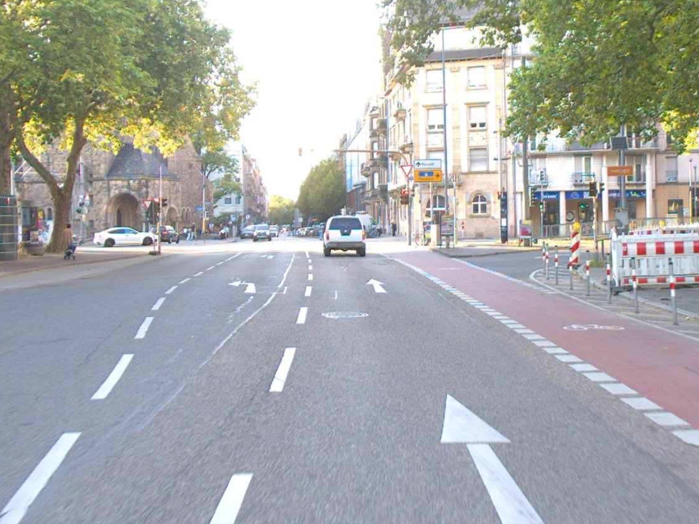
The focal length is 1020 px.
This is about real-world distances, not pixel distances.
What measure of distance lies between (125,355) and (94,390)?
7.12ft

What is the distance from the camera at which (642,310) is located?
17221 mm

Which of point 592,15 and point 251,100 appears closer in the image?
point 592,15

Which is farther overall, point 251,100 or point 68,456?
point 251,100

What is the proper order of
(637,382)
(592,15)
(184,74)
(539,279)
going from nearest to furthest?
(637,382)
(539,279)
(592,15)
(184,74)

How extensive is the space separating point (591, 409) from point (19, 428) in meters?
4.39

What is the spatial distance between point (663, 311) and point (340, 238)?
95.8 feet

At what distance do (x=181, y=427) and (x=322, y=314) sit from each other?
8.64m

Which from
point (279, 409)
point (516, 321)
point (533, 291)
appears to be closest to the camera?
point (279, 409)

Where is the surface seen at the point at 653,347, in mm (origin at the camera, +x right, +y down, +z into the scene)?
(3684, 992, 12118)

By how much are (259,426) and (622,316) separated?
382 inches

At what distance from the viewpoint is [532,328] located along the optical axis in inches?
563

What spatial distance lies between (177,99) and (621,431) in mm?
46097

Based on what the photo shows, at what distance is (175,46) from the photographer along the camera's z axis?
4630 cm

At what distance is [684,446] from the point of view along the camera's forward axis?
6.86 metres

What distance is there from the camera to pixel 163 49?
4556cm

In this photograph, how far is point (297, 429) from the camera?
751 centimetres

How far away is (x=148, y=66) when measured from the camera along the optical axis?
45.6 metres

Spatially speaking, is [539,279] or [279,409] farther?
[539,279]

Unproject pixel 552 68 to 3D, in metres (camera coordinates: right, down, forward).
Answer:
(8.56, -7.78, 42.22)

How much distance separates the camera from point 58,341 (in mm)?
12988

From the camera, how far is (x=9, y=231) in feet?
145

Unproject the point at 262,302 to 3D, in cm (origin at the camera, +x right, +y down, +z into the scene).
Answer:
(-159, 69, 1888)
